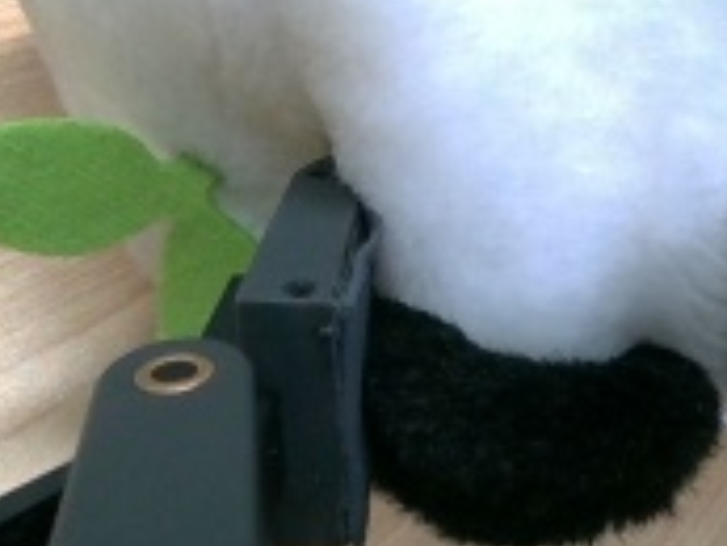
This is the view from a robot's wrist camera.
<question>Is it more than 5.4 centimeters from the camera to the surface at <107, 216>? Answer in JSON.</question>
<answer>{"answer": true}</answer>
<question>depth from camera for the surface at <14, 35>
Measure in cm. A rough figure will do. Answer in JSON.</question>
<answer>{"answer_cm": 17}</answer>
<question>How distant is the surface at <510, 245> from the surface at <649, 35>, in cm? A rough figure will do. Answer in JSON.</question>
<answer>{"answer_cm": 3}</answer>
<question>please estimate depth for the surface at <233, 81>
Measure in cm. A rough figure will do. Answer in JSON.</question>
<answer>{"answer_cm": 10}</answer>
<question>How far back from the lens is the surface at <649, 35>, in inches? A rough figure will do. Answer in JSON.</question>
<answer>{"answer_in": 3}</answer>
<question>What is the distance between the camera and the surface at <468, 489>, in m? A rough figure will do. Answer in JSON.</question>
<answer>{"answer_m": 0.08}</answer>
